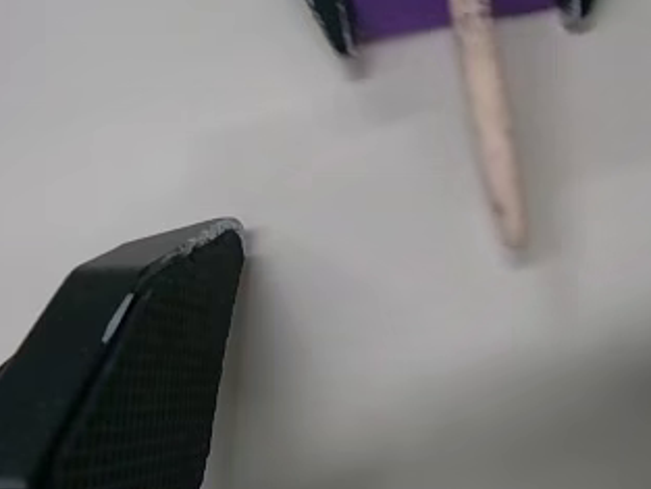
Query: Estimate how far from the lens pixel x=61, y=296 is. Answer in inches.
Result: 3.0
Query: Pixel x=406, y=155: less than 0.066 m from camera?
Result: no
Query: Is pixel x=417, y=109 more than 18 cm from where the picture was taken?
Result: no
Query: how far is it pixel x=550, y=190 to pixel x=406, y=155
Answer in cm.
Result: 1.9
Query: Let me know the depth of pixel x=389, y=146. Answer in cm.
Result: 10.6
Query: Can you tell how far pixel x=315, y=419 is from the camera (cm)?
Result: 9.8
